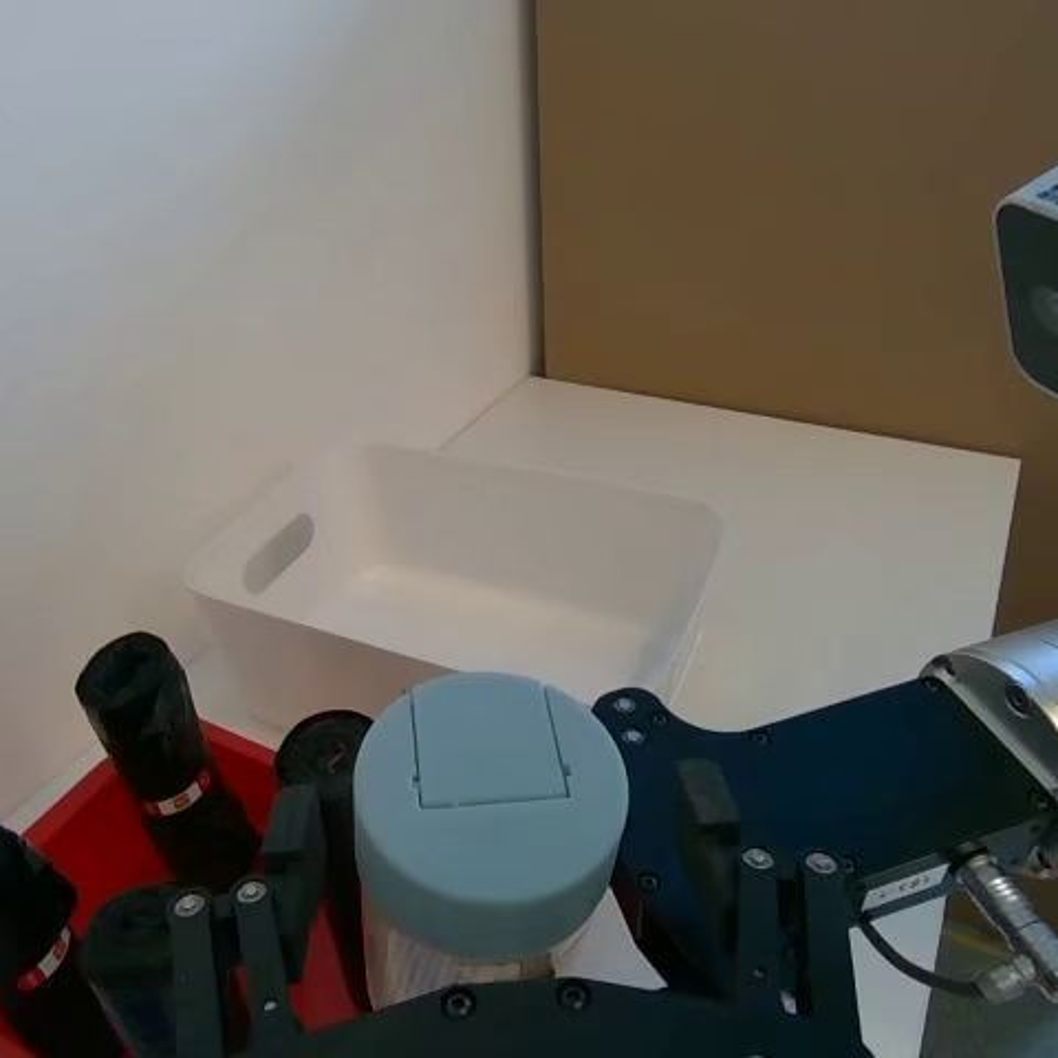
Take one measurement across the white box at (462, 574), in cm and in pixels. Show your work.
Actual size ≈ 31.9 cm
Endpoints: (198, 594), (714, 555)
Apparent size = √((714 - 198)² + (594 - 555)²) = 517 px
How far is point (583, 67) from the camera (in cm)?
81.3
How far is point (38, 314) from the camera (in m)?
0.475
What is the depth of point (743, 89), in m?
0.750
